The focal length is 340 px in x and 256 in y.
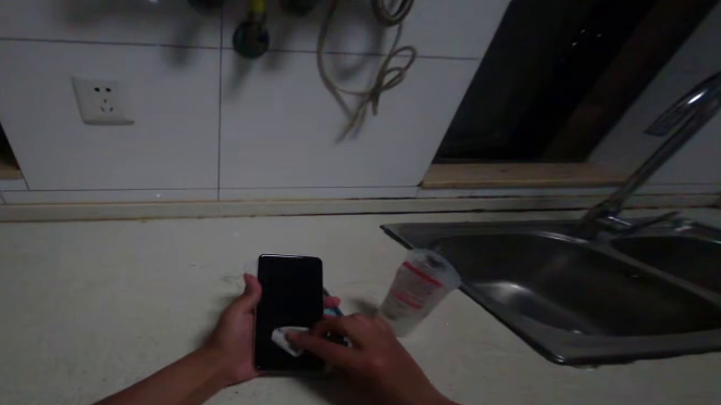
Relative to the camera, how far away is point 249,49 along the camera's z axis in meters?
0.579

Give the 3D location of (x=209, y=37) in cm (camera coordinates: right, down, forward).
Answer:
(-23.0, -33.1, 53.9)

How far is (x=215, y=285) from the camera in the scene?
1.459ft

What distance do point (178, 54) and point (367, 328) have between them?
58.7 cm

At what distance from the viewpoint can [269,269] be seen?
34.8 centimetres

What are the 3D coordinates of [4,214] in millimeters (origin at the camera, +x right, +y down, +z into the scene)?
(-661, 10, 472)

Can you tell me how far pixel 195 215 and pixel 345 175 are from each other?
32.7 cm

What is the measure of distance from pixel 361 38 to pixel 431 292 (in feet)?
1.743

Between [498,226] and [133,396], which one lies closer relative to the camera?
[133,396]

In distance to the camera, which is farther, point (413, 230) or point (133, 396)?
point (413, 230)

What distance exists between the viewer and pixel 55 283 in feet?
1.172

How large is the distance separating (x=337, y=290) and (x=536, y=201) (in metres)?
0.719

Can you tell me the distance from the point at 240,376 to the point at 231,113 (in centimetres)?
56.0

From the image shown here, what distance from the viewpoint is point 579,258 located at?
93.3 centimetres

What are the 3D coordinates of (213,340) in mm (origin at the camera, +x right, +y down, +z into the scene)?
(-129, 170, 271)

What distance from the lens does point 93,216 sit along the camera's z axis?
1.816 feet

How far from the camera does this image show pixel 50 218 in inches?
20.23

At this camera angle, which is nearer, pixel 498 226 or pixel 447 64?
pixel 447 64

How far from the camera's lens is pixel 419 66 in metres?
0.706

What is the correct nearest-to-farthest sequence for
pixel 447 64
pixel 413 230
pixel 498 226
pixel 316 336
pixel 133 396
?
pixel 133 396 → pixel 316 336 → pixel 447 64 → pixel 413 230 → pixel 498 226

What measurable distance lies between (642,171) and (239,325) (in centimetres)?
85.0

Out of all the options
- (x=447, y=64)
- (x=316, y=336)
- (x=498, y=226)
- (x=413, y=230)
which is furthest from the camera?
(x=498, y=226)

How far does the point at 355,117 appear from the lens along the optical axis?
0.708m
